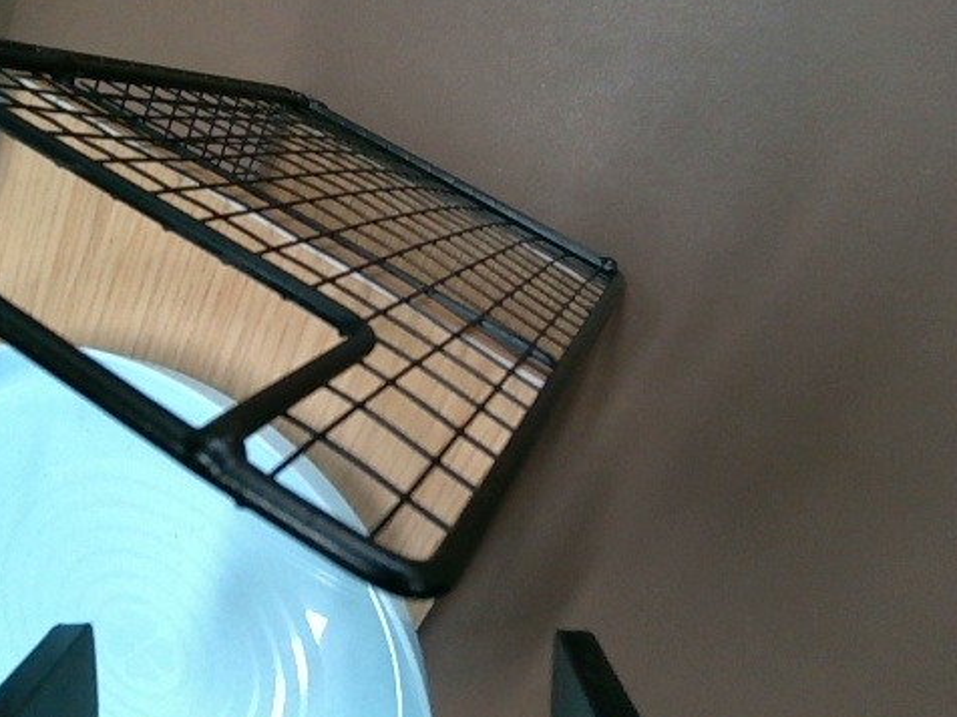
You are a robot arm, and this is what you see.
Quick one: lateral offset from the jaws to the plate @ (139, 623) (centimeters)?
left: 5.6 cm
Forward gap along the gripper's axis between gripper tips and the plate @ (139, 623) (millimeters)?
approximately 50 mm
